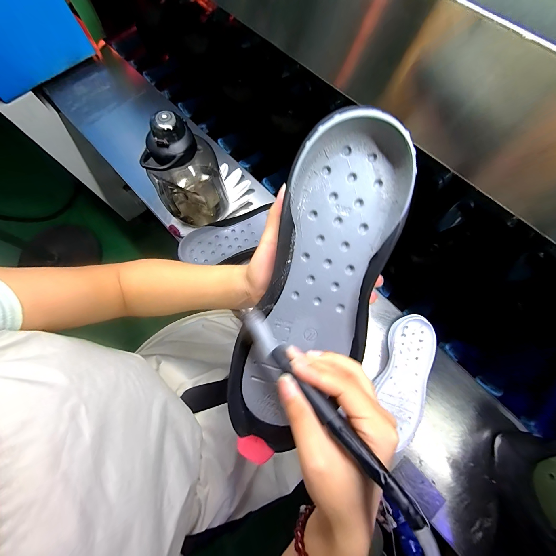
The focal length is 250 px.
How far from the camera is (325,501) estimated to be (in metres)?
0.155

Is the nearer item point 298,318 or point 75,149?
point 298,318

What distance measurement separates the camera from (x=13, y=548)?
0.376 feet

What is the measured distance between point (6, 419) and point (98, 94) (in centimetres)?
90.7

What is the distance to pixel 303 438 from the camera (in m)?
0.164

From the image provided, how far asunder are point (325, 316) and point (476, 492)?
0.449m

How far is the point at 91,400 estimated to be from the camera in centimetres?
18.0

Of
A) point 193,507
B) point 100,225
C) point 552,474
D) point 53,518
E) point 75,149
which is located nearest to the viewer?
point 53,518

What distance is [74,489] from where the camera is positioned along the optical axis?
14.2 cm

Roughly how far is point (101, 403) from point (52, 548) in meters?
0.077

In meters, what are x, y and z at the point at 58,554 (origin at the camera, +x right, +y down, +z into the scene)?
(-0.109, 0.138, 0.125)

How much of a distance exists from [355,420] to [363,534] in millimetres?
72

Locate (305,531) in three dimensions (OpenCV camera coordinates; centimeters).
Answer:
(2.2, 20.3, 20.1)

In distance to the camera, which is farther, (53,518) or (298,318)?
(298,318)

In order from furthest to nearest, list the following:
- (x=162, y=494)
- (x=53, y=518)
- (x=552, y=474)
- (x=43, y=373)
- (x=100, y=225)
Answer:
(x=100, y=225), (x=552, y=474), (x=162, y=494), (x=43, y=373), (x=53, y=518)

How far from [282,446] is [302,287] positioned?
6.24 inches

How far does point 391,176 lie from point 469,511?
53.4cm

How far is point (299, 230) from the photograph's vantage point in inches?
8.96

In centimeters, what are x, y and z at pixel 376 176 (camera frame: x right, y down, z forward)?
(8.4, -8.6, 21.2)

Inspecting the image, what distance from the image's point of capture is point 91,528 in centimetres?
14.1

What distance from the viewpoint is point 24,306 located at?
0.197 m

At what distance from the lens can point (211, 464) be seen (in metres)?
0.308

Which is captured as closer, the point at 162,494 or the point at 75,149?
the point at 162,494
